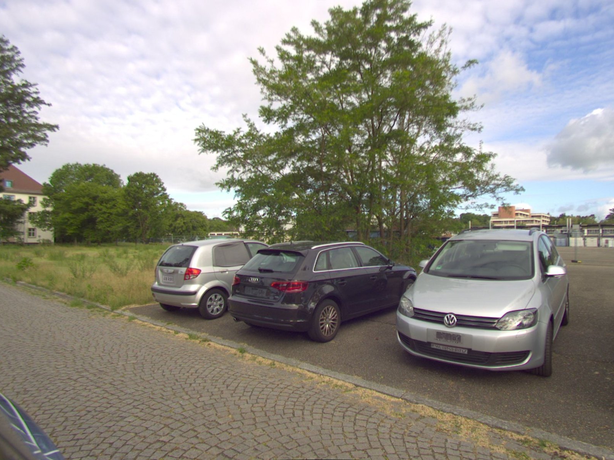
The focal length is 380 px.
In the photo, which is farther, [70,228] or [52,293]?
[70,228]

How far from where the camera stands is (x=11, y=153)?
55.5 m

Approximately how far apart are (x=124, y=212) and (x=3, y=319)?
2096 inches

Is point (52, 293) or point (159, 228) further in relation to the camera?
point (159, 228)

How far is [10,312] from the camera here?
8343 mm

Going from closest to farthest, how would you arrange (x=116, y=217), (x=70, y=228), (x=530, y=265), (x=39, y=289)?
(x=530, y=265)
(x=39, y=289)
(x=116, y=217)
(x=70, y=228)

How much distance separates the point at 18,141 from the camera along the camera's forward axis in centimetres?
5445

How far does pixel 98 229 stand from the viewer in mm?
63560

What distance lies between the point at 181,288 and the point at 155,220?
53.2m

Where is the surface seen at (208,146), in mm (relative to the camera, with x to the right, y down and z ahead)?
(-2915, -2430, 11552)

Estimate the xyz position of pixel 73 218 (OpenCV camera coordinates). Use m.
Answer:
(-39.23, -1.89, 66.26)

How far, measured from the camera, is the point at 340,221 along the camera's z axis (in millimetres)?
12419

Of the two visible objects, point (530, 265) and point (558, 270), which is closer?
point (558, 270)

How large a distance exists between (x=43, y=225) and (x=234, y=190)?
85.9m

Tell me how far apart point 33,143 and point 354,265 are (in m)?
63.2

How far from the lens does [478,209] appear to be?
1405 cm

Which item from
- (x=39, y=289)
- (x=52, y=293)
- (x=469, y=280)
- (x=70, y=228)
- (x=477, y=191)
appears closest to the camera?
(x=469, y=280)

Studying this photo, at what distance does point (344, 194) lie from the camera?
14518 mm

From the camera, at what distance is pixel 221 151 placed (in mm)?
12000

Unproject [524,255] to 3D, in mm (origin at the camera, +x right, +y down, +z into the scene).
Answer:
(3240, 369, 5573)

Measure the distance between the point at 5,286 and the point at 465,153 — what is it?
18538 millimetres

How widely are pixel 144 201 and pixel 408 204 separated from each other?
49401 mm

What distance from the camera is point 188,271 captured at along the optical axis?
288 inches
